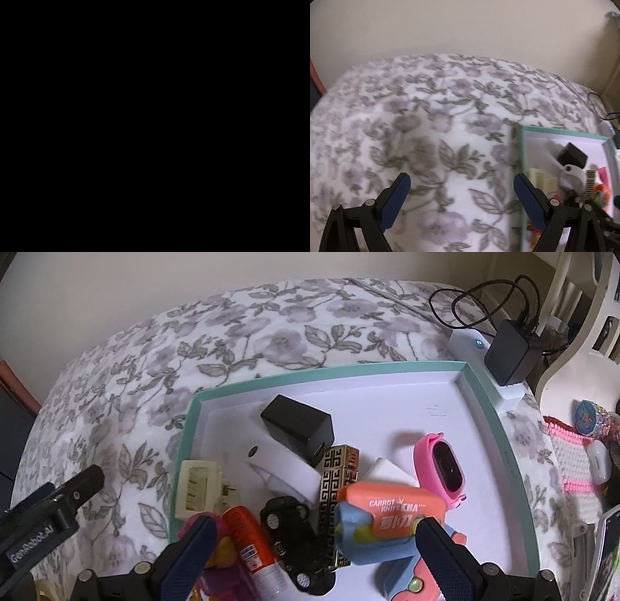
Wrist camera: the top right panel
- the box seen at column 522, row 162 z-depth (cm): 18.1
- the surface at column 568, row 90 depth value (cm): 33.7
- the surface at column 419, row 213 camera distance (cm): 15.8
